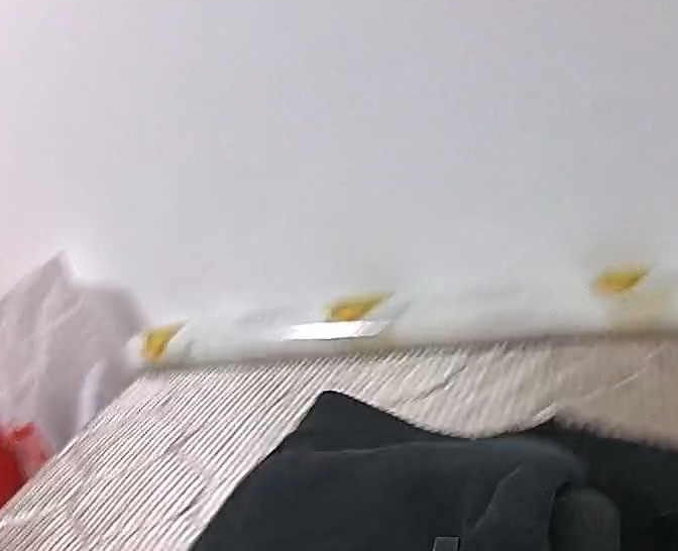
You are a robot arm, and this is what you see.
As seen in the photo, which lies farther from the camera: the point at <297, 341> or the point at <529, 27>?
point at <297, 341>
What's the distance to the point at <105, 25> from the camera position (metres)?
0.632
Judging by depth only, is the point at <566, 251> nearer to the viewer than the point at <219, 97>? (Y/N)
Y.
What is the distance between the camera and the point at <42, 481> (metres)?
0.537
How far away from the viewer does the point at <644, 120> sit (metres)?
0.454
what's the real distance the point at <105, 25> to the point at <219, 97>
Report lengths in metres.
0.184
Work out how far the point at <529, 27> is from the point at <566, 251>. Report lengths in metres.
0.197
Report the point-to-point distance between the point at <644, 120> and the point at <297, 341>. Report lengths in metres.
0.362
